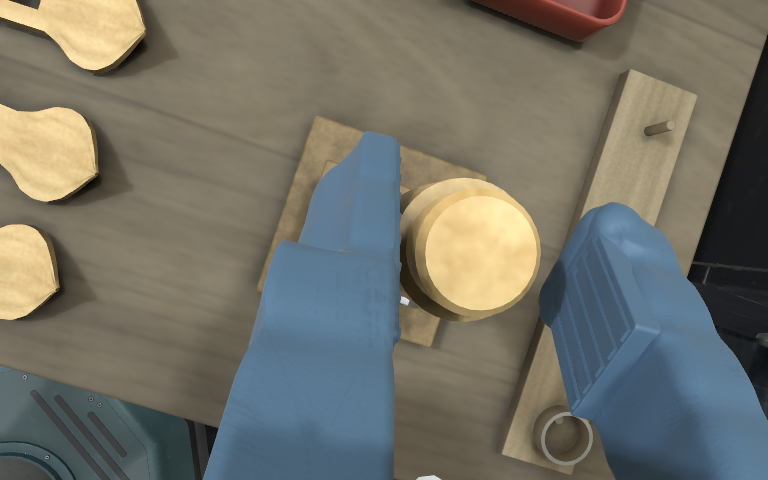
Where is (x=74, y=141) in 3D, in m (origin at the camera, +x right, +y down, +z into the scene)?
(-0.158, -0.050, 0.296)

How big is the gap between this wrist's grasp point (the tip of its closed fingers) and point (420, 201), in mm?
30

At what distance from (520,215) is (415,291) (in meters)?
0.03

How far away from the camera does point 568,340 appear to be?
13.5 centimetres

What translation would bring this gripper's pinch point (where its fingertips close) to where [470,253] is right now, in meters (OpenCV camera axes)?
(0.016, 0.014, -0.041)

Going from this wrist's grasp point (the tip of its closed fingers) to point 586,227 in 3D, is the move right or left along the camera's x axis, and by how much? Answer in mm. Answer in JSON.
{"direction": "right", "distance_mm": 48}

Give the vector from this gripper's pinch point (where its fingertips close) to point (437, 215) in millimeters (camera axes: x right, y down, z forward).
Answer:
(9, 7, -41)

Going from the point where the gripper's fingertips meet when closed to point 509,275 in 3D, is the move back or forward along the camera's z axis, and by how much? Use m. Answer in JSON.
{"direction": "back", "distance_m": 0.040}

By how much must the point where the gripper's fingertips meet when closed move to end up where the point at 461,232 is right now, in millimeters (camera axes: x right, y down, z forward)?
(14, 10, -41)

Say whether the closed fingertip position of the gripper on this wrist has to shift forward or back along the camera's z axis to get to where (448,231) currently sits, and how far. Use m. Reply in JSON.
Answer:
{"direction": "back", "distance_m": 0.041}

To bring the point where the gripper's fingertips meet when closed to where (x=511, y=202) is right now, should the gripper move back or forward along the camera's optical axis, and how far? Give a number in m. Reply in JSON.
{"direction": "back", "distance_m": 0.040}

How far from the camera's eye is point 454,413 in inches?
13.19

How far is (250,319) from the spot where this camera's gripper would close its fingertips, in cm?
19.3

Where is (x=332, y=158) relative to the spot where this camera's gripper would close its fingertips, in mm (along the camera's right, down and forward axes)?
(-28, -32, 158)

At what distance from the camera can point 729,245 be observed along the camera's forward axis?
20.14 inches

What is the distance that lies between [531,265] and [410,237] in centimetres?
2.4

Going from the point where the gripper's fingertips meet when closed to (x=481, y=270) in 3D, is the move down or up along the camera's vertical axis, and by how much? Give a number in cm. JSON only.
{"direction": "down", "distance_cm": 1.7}

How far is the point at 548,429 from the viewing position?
0.33m

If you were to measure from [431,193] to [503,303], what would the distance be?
0.090ft

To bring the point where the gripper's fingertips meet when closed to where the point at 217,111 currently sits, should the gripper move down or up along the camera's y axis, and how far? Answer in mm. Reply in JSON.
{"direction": "up", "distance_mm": 58}
